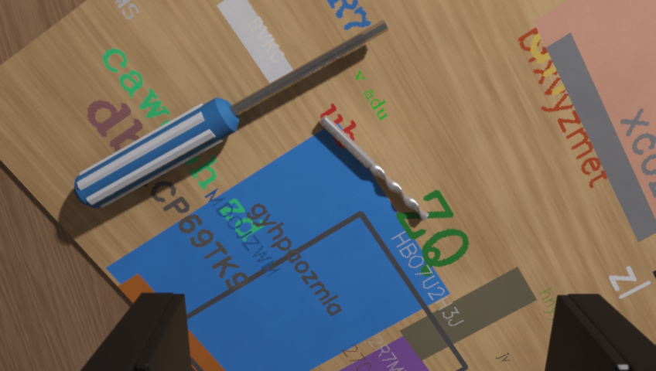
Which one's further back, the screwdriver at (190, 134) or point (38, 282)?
Point (38, 282).

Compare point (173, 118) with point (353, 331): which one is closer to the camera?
Point (173, 118).

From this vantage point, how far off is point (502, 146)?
Approximately 9.0 inches.

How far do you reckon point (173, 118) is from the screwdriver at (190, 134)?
Approximately 0.8 inches.

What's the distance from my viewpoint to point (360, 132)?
Approximately 8.8 inches.

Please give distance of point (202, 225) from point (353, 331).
Approximately 3.7 inches.

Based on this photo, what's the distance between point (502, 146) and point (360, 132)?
Approximately 2.5 inches.

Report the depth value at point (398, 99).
Approximately 8.6 inches.

